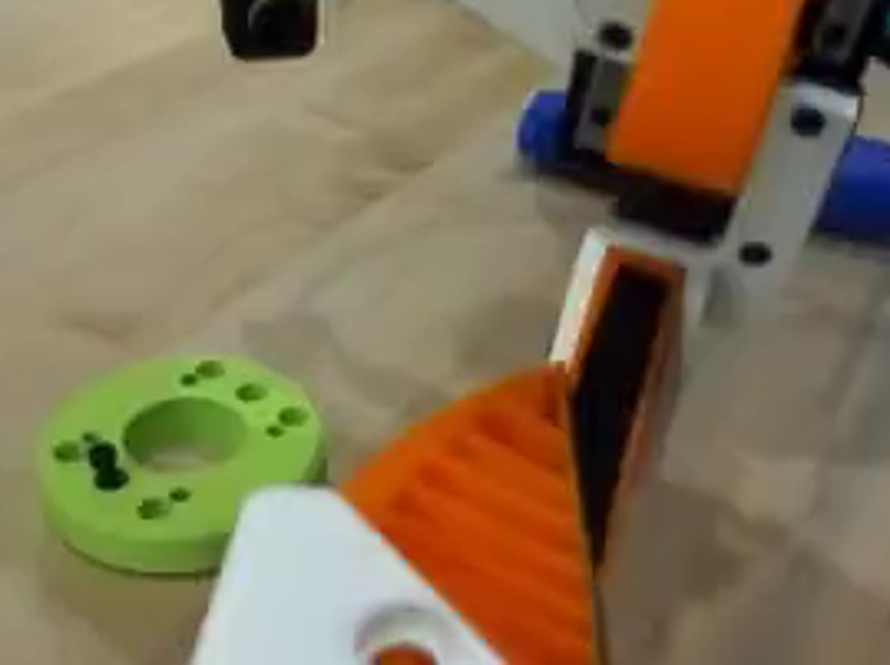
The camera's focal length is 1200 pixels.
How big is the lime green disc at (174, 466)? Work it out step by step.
True size: about 7.9 cm
Opposite edges: (38, 466), (322, 466)
Size in pixels = 322 - 38 = 284 px
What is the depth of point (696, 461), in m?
0.429
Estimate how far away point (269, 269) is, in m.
0.493
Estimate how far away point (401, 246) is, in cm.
51.9
